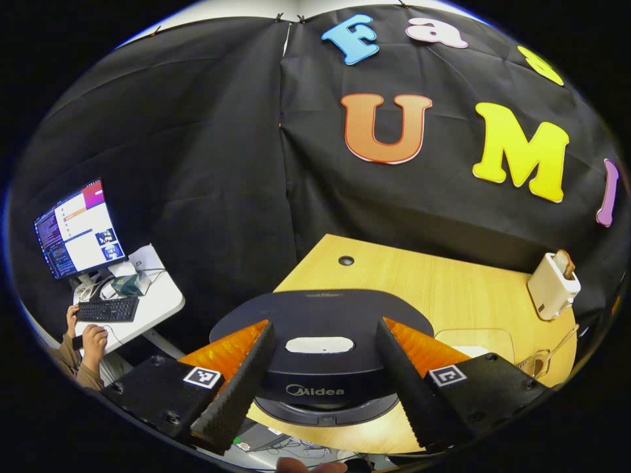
Depth reading at the point at 262,241?
96.6 cm

How far off is the point at 468,144 from whoever took this picture?
41.7 cm

Please tell me the depth of the point at 440,245 as seen from the camera.
60.1 cm

what's the real distance the point at 440,245 to the point at 284,246
72.5 cm

Which of these two is further from the camera: the point at 424,295, the point at 313,140?
The point at 313,140

What distance is there between the point at 418,150 and the point at 313,140?
39.9 cm

